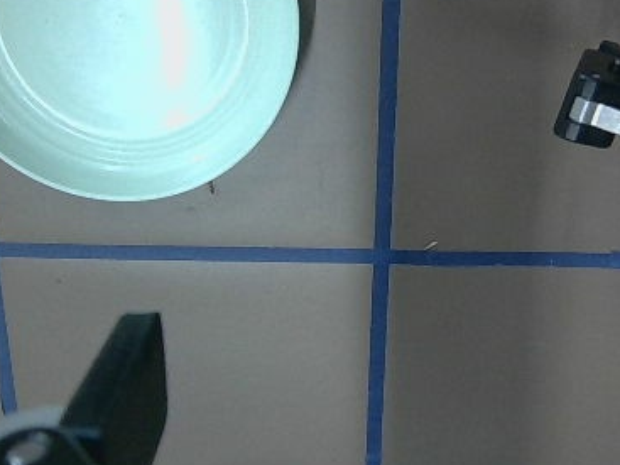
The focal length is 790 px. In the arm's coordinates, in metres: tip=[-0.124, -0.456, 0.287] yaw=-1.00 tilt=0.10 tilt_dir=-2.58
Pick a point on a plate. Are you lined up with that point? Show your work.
Plate: pixel (110, 14)
Where the gripper would land: (375, 48)
Offset right in the picture ≈ -0.142 m
Offset up in the picture ≈ 0.022 m
Picture right, in the arm's axes = (cos(yaw), sin(yaw)) = (cos(-1.00), sin(-1.00)) = (0.540, -0.841)
Picture up, in the arm's axes = (-sin(yaw), cos(yaw)) = (0.841, 0.540)
Move = offset right × picture right + offset up × picture up = -0.142 × (0.540, -0.841) + 0.022 × (0.841, 0.540) = (-0.058, 0.131) m
Goal = tip + move = (-0.124, -0.456) + (-0.058, 0.131) = (-0.182, -0.325) m
Distance to move = √((-0.058)² + 0.131²) = 0.143 m
Lined up (within 0.02 m)? 0.143 ≥ 0.02, so no
